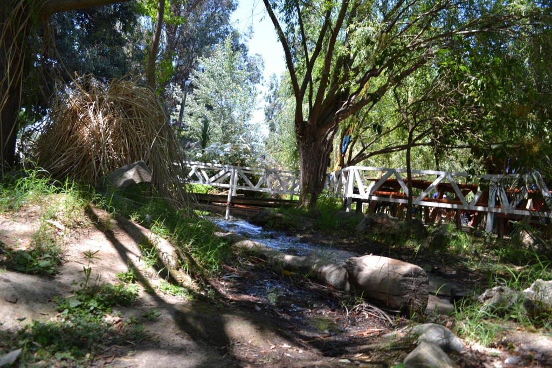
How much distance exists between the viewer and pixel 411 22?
835 centimetres

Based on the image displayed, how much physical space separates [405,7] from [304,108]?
10.7 m

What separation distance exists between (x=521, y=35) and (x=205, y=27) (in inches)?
1097

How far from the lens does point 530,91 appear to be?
5703 mm

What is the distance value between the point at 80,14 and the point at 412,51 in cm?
1278

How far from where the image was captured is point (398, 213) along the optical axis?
1123cm

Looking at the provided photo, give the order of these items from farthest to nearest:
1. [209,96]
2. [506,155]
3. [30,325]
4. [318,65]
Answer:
1. [209,96]
2. [318,65]
3. [506,155]
4. [30,325]

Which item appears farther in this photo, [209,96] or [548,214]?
[209,96]

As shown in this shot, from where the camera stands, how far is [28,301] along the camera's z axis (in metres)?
2.70

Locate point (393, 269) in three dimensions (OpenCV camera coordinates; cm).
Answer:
(98, 71, 383)

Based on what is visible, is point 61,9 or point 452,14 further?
point 452,14

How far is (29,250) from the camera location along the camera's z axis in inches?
126

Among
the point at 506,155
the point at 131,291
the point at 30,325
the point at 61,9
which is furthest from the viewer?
the point at 506,155

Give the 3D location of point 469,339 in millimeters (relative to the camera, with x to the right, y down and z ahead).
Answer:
(1222, 982, 2910)

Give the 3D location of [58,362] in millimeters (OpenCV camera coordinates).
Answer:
(-1075, 885, 2281)

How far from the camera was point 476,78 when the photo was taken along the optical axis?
626 cm

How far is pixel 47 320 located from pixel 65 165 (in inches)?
105

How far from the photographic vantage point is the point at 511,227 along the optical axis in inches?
307

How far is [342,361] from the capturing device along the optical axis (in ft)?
8.87

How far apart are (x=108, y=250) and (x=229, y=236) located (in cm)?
218

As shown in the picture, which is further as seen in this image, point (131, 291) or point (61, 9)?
point (61, 9)

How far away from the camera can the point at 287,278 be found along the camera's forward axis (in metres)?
4.73

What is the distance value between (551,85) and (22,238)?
19.9ft
